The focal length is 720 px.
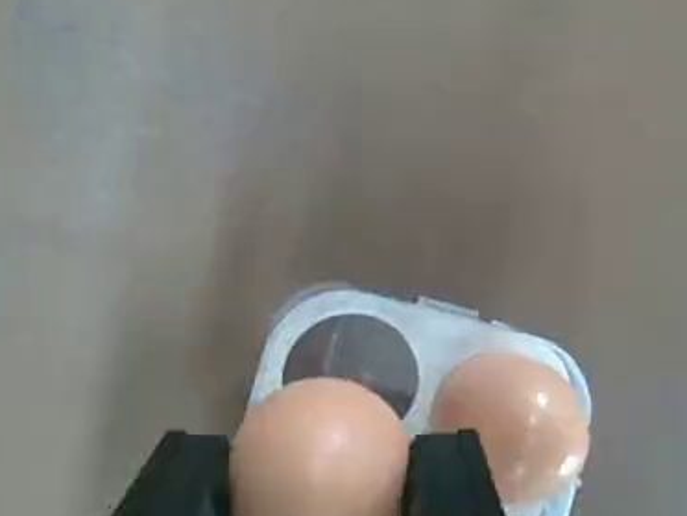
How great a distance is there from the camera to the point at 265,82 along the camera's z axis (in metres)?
0.232

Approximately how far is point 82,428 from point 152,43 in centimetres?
12.5

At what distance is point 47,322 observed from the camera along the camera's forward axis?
23.0cm

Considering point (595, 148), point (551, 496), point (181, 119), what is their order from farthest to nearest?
point (595, 148)
point (181, 119)
point (551, 496)

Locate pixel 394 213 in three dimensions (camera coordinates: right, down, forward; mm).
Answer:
(17, -15, 242)

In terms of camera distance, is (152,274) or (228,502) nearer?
(228,502)

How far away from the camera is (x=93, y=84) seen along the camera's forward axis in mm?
225

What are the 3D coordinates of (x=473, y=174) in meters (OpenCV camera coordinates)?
(0.045, -0.029, 0.245)

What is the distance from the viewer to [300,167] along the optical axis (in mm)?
236

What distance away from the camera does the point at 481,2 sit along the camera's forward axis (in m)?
0.240

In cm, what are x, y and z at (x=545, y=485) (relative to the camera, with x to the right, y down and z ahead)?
(5.8, 6.5, 20.3)

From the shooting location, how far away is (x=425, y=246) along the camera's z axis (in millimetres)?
245

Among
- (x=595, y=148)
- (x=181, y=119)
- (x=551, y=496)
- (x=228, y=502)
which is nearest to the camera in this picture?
(x=228, y=502)

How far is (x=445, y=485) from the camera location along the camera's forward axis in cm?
11.8

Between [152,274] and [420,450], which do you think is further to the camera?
[152,274]

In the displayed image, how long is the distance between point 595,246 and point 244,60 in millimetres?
139

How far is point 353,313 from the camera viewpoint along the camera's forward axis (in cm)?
21.6

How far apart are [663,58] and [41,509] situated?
263 millimetres

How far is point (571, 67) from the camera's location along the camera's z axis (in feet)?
0.809

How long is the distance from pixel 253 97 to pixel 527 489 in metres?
0.146

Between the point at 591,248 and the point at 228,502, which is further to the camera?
the point at 591,248

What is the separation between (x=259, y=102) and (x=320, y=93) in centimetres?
2.0

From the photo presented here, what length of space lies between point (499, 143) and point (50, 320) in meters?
0.159
